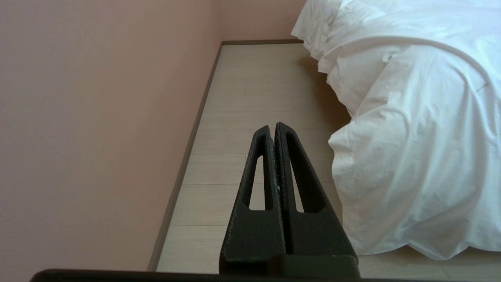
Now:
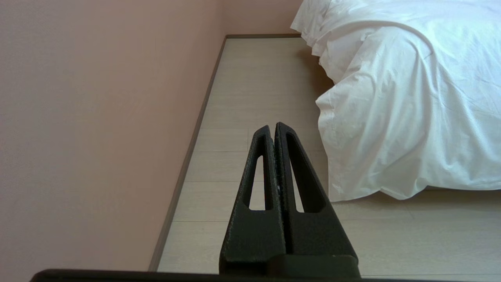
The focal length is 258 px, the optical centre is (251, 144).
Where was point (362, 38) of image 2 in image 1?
[385, 58]
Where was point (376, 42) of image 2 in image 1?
[406, 66]
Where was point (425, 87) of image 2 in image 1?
[477, 130]
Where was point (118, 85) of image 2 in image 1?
[57, 141]
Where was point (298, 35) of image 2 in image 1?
[300, 41]
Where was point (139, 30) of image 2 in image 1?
[96, 57]
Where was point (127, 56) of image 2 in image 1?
[75, 97]
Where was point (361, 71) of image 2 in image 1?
[389, 106]
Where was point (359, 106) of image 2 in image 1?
[387, 152]
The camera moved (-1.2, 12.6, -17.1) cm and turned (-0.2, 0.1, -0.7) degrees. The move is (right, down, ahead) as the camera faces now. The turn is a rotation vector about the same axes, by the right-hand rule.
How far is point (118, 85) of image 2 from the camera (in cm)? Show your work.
Match in image 1: (57, 141)
Lens distortion: small
Without the rotation = (57, 141) rotated by (0.2, -0.1, 0.7) degrees = (56, 138)
Disparity in x = 56 − 118 = -62 px
Pixels from centre = 56 − 251 = -195 px
Depth = (focal length × move right − pixels from centre × move ahead) ÷ disparity = (258 × (-1.2) − (-195) × (-17.1)) ÷ (-62) = (-309.6 − 3334.5) ÷ (-62) = -3644.1 ÷ (-62) = 58.8 cm
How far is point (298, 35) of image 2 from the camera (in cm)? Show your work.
Match in image 1: (300, 41)
Lens distortion: small
Without the rotation = (300, 41) rotated by (0.2, -0.1, 0.7) degrees = (301, 41)
Disparity in y = 41 − 35 = 6 px, too small to triangulate
Depth by eye ≈ 284.5 cm
